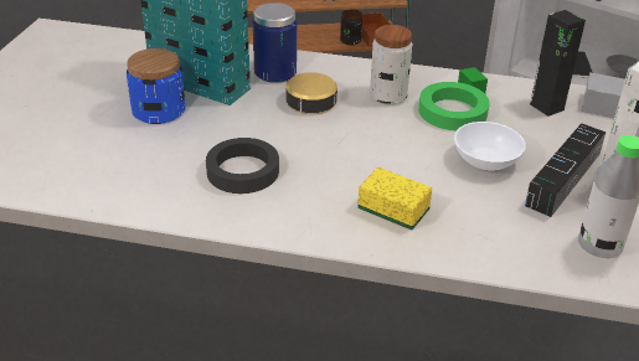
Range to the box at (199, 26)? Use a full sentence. The estimated depth of the box at (199, 26) from the camera is 47.8 inches.
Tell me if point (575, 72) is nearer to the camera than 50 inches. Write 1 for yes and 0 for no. 0
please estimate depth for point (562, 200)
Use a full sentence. Point (562, 200) is at a depth of 42.7 inches.
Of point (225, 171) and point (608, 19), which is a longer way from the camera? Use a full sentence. Out of point (225, 171) and point (608, 19), the one further from the camera is point (608, 19).
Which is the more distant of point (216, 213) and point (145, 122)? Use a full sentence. For point (216, 213) versus point (145, 122), the deeper object is point (145, 122).
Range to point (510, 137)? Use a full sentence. The distance between the lens and point (510, 137) is 46.2 inches.
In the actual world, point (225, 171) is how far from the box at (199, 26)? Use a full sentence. A string stretched from point (225, 171) to the box at (199, 26) would measure 10.5 inches.
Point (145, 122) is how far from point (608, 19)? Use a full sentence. The real-world distance between point (608, 19) and point (145, 122) is approximately 66.2 inches.
